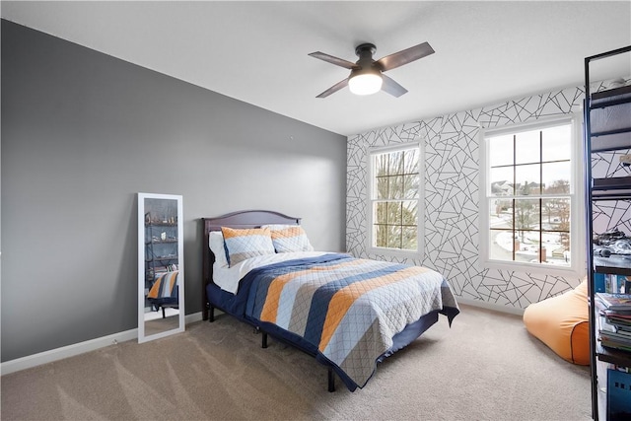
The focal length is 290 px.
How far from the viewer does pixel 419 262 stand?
4.26m

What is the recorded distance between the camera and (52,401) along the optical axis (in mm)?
1812

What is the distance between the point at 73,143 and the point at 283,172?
232 centimetres

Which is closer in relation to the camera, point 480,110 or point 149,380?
point 149,380

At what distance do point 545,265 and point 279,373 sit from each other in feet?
10.4

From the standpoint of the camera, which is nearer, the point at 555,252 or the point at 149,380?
the point at 149,380

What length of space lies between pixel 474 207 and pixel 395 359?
234 cm

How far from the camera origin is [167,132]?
9.76 feet

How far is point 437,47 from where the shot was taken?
240 centimetres

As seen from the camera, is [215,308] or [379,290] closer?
[379,290]

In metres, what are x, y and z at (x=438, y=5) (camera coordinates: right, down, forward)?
(0.82, -1.37, 1.94)

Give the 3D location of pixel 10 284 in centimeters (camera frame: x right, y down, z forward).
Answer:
(-224, 54, 213)

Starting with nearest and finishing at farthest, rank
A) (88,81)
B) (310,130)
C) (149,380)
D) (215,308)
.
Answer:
(149,380), (88,81), (215,308), (310,130)

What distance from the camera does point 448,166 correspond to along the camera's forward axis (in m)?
3.97

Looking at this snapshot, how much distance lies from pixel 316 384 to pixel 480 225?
2.86 metres

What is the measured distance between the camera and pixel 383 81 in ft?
7.89

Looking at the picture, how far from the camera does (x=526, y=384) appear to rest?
2018mm

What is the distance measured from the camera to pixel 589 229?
134 cm

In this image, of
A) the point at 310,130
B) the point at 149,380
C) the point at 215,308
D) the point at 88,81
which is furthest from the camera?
the point at 310,130

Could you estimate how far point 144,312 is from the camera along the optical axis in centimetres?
269

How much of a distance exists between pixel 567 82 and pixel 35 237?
5.04 m

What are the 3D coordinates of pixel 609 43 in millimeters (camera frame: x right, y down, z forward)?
(2352, -1332, 2322)

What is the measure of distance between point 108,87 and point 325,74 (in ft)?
6.48
